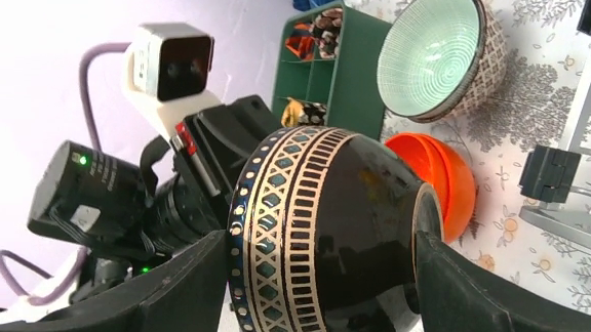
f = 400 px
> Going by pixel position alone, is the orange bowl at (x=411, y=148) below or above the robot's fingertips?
above
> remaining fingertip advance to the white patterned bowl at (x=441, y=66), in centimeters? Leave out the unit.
24.2
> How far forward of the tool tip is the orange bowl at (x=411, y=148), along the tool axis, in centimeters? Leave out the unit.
18.8
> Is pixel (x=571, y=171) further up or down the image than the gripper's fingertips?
up
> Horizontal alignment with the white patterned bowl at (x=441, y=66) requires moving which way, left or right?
right
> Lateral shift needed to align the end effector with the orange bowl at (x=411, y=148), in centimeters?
7.9 right
